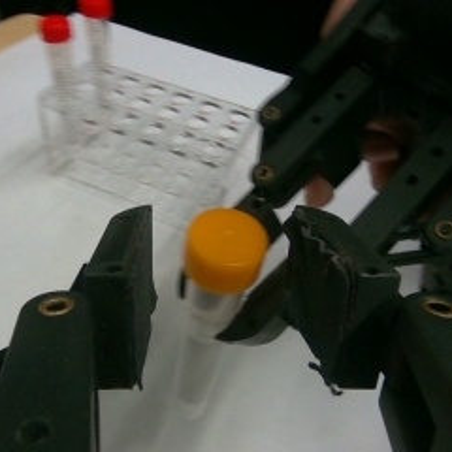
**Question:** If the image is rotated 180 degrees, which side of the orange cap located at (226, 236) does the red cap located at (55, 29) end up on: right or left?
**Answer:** Right.

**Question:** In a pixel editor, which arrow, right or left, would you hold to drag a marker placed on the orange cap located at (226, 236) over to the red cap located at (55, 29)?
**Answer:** Left.

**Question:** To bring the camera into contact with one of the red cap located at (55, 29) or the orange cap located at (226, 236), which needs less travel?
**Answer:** The orange cap.

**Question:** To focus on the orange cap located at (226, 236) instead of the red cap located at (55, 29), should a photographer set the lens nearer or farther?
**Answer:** Nearer.

